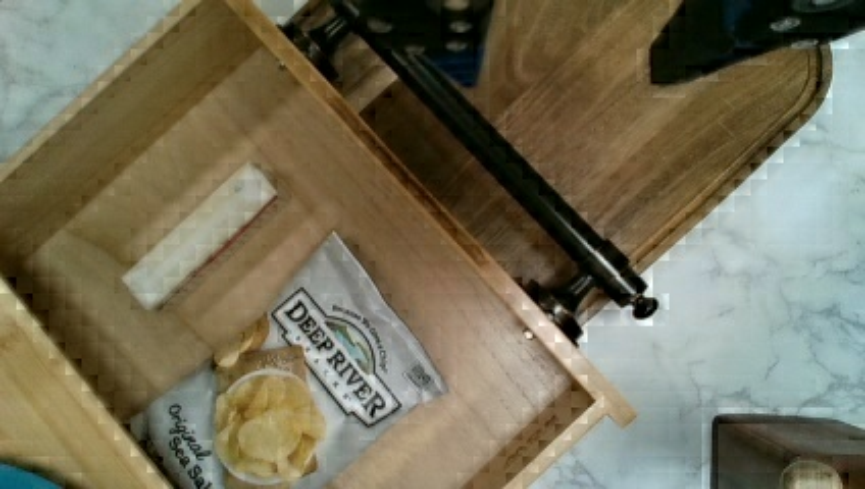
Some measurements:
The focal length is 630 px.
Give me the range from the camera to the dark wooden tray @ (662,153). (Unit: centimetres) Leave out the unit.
44.4
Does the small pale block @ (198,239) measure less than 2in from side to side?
yep
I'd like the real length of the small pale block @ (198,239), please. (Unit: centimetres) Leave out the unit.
11.8
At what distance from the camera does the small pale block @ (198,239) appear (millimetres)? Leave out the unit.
416
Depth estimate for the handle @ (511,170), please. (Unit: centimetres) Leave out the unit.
38.3
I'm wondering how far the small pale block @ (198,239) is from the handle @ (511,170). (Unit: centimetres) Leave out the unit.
20.9
